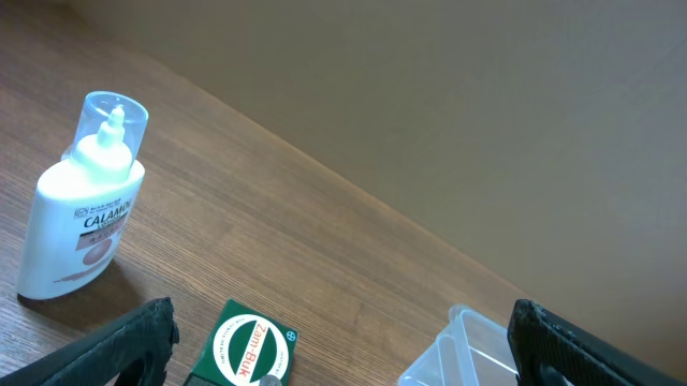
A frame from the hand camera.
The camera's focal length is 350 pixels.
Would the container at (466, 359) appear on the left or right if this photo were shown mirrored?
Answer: Left
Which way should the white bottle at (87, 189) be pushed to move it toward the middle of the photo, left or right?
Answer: Right
